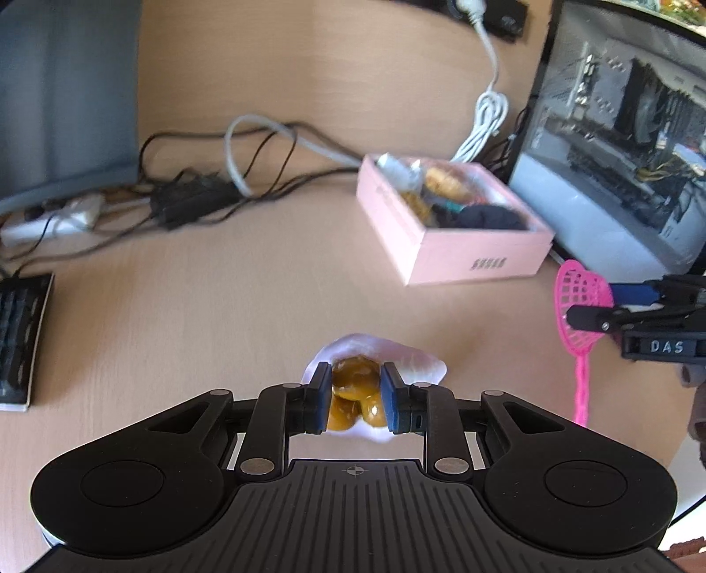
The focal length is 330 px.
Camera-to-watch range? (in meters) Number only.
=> no watch in view
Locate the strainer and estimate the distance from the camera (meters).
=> 578,282, 0.22 metres
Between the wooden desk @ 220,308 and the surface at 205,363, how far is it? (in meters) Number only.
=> 0.06
